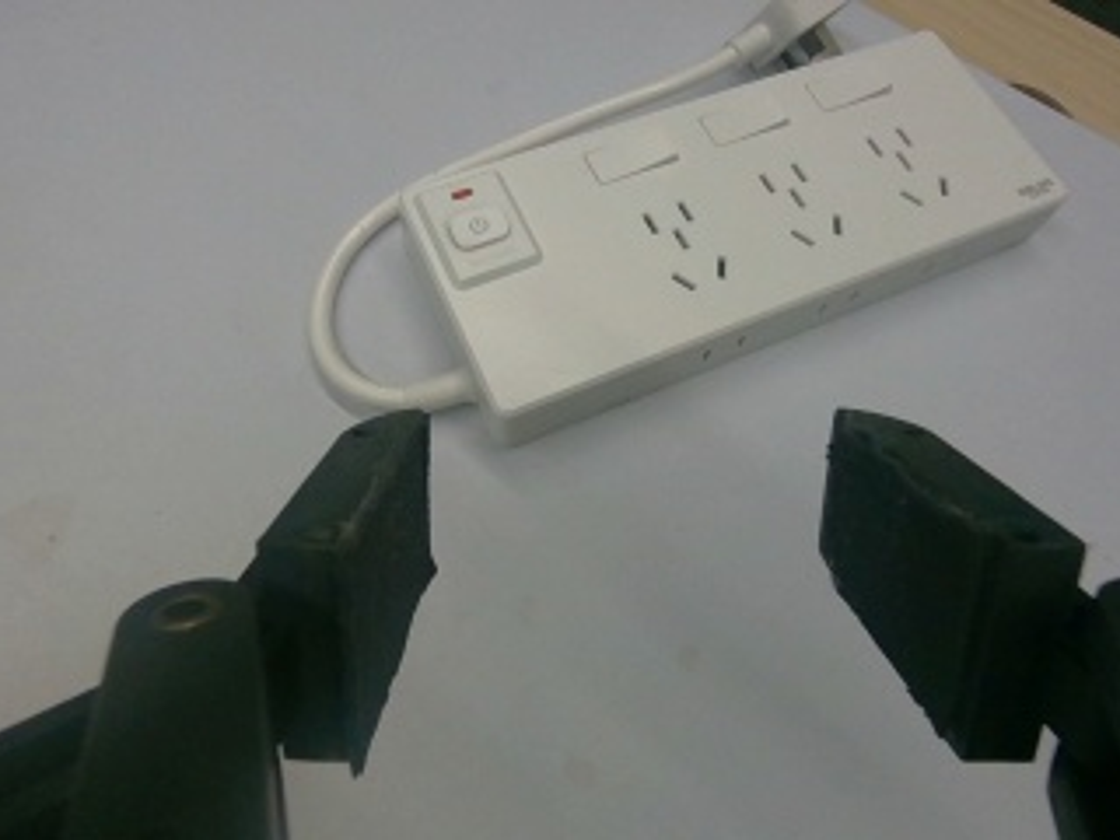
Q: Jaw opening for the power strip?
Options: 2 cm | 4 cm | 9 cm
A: 9 cm
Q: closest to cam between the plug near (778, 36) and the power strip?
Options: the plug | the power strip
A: the power strip
